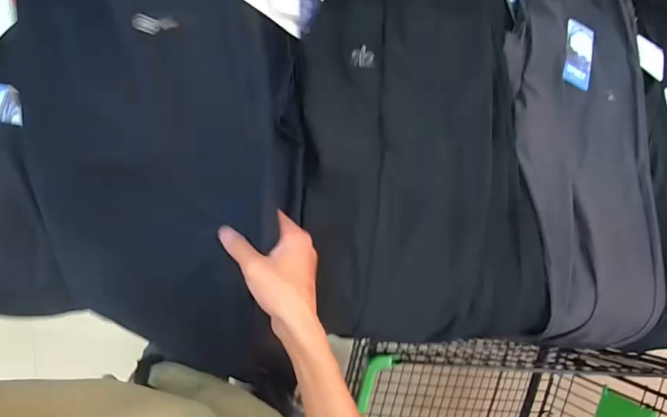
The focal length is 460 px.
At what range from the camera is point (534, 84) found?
22.49 inches

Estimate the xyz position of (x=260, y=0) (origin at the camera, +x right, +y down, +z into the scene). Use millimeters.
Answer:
(-50, -174, 351)

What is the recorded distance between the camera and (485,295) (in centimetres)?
47.6

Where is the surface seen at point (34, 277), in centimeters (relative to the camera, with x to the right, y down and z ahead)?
(-32.5, 6.8, 42.2)

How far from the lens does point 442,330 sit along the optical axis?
18.70 inches

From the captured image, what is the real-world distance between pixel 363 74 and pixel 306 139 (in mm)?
108

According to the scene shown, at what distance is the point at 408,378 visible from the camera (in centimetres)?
89.4

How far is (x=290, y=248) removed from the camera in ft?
1.357

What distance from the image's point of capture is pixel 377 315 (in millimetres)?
468

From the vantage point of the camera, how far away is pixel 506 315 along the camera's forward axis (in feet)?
1.597

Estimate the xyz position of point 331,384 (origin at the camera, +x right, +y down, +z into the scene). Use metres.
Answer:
(0.002, 0.149, 0.375)

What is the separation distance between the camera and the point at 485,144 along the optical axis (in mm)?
523

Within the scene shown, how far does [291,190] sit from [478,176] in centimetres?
21.2

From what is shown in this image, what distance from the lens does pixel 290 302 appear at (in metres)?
0.390
